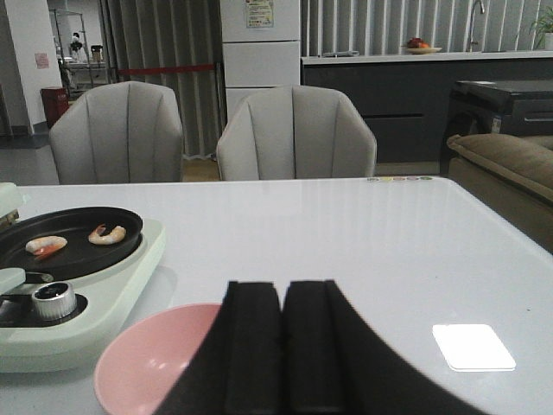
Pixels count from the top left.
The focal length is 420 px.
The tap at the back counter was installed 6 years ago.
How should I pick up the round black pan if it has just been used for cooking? Let it cool or use oven mitts
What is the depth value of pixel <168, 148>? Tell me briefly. Around 149.7 centimeters.
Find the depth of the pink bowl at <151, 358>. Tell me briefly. That's 33.6 centimeters.
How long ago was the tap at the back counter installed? 6 years ago
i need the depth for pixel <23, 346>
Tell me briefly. 34.2 centimeters from the camera.
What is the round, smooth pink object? It is a pink bowl.
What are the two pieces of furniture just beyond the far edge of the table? Grey upholstered chairs
